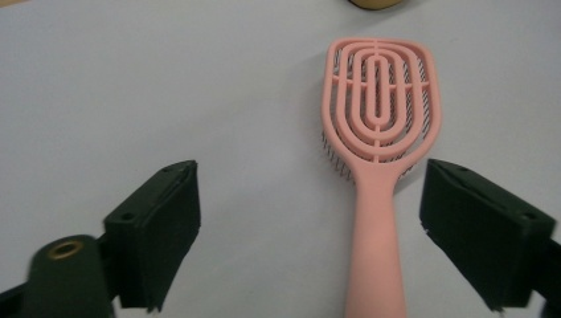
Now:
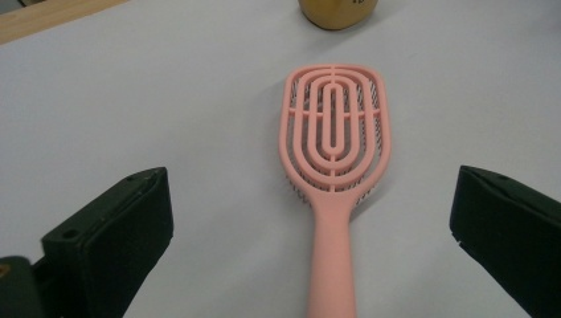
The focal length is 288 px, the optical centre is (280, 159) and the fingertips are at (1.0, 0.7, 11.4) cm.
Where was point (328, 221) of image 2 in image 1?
[372, 191]
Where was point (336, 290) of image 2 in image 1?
[383, 260]
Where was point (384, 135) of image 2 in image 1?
[433, 108]
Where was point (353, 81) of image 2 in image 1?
[399, 54]
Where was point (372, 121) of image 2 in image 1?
[420, 93]
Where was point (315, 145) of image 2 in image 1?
[359, 114]
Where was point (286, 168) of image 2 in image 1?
[330, 136]
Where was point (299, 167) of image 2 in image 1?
[343, 136]
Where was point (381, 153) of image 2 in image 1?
[430, 125]
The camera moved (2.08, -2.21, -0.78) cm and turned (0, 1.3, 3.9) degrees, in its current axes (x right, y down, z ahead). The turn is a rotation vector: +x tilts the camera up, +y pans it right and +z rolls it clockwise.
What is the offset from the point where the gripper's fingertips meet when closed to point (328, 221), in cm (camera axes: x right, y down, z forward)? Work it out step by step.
In image 1: (372, 191)
Lens distortion: small
Corrected for the turn = (372, 191) rotated by (0, -1.3, -3.9) degrees = (367, 185)
Disparity in x = 367 − 328 = 39 px
Pixels from centre = 367 − 280 = 87 px
Depth = (focal length × move right − pixels from centre × move ahead) ÷ disparity = (288 × 2.08 − 87 × (-0.78)) ÷ 39 = (599.04 − (-67.86)) ÷ 39 = 666.9 ÷ 39 = 17.1 cm
Right of the camera = (x − centre x) × depth ÷ focal length = (328 − 280) × 17.1 ÷ 288 = 2.9 cm
Down from the camera = (y − centre y) × depth ÷ focal length = (221 − 159) × 17.1 ÷ 288 = 3.7 cm
Offset = (right, down, depth) − fingertips = (2.9, 3.7, 17.1) − (1.0, 0.7, 11.4) = (1.9, 3.0, 5.7) cm
Between the fingers? no
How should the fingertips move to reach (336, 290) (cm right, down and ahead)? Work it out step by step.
In image 1: (383, 260)
Lens distortion: small
Corrected for the turn = (383, 260) rotated by (0, -1.3, -3.9) degrees = (382, 252)
Disparity in x = 382 − 336 = 46 px
Pixels from centre = 382 − 280 = 102 px
Depth = (focal length × move right − pixels from centre × move ahead) ÷ disparity = (288 × 2.08 − 102 × (-0.78)) ÷ 46 = (599.04 − (-79.56)) ÷ 46 = 678.6 ÷ 46 = 14.8 cm
Right of the camera = (x − centre x) × depth ÷ focal length = (336 − 280) × 14.8 ÷ 288 = 2.9 cm
Down from the camera = (y − centre y) × depth ÷ focal length = (290 − 159) × 14.8 ÷ 288 = 6.7 cm
Offset = (right, down, depth) − fingertips = (2.9, 6.7, 14.8) − (1.0, 0.7, 11.4) = (1.9, 6.0, 3.4) cm
Between the fingers? no
